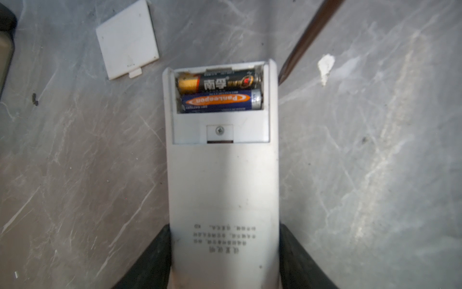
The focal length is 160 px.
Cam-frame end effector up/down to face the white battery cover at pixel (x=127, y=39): up
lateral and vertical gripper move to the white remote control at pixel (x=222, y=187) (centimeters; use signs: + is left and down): 0.0, -3.2
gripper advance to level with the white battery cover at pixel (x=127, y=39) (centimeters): 7.5
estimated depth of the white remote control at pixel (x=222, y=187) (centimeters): 8.2
